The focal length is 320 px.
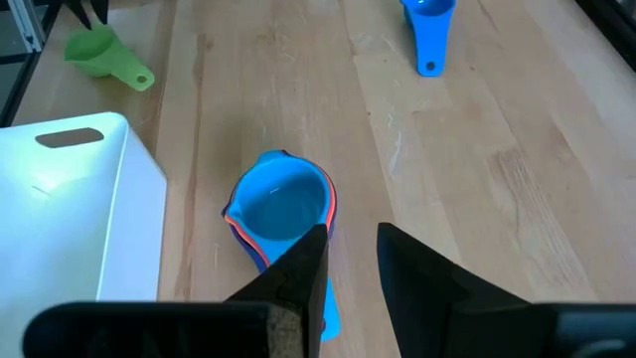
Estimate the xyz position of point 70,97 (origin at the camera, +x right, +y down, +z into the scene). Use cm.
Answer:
(-31.2, -10.4, 39.9)

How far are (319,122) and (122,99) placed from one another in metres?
0.247

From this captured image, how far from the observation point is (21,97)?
40.6cm

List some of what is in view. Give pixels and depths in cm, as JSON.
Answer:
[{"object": "single blue cup", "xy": [427, 25], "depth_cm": 37.7}, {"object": "green cup", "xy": [100, 54], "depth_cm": 38.9}, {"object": "white basket", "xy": [60, 200], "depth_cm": 32.5}]

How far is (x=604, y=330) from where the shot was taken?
0.115ft

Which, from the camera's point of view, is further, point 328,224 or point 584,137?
point 584,137

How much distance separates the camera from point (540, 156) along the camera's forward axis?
0.315 meters

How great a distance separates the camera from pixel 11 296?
281 mm

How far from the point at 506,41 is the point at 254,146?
332mm

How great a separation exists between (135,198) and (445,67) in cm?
35.5

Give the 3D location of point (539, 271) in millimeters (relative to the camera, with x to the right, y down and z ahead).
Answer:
(183, 75, 265)

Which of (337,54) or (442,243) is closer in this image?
(442,243)

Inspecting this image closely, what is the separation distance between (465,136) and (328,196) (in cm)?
17.9

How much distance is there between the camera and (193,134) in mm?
358

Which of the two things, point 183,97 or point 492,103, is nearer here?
point 492,103

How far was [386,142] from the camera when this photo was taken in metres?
0.336

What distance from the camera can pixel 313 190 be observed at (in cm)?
25.9

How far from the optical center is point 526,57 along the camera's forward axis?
0.378 meters
